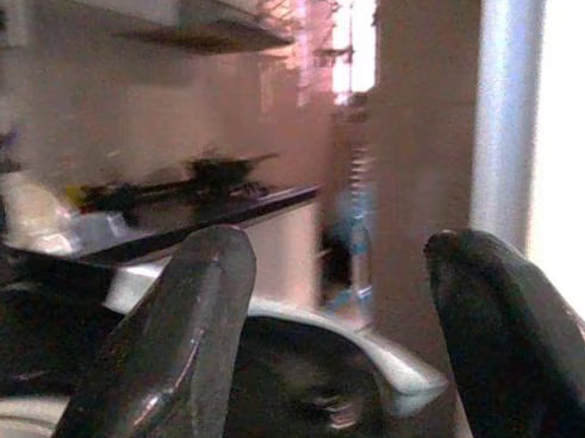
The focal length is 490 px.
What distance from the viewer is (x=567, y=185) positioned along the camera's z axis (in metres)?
0.38

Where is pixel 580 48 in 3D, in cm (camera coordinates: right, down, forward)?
(21.3, -12.6, 35.0)

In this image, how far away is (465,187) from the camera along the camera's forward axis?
0.41m

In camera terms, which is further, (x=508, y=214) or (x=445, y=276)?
(x=508, y=214)

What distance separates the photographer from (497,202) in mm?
387

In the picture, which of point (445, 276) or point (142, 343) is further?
point (445, 276)

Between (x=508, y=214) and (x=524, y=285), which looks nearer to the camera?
(x=524, y=285)

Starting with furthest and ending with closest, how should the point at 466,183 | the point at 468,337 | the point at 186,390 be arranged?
the point at 466,183
the point at 468,337
the point at 186,390

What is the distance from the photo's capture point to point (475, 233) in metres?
0.09

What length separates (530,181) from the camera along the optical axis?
1.235ft

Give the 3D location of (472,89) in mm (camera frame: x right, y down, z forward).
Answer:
(147, -106, 393)

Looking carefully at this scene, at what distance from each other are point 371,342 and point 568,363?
0.31 m

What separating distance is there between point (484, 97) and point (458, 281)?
1.076 ft

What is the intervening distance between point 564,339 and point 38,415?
51.1 centimetres

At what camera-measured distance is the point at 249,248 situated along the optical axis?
0.335ft

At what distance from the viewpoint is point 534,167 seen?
0.37 m

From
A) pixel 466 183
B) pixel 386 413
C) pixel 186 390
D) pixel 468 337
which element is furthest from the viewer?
pixel 466 183

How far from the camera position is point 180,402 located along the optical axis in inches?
2.43

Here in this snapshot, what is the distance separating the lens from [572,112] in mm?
362

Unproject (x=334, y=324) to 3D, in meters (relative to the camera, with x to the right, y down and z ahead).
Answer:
(0.032, 0.080, 0.371)

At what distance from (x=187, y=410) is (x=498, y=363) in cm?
4.5

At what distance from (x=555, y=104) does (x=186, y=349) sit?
0.38 metres
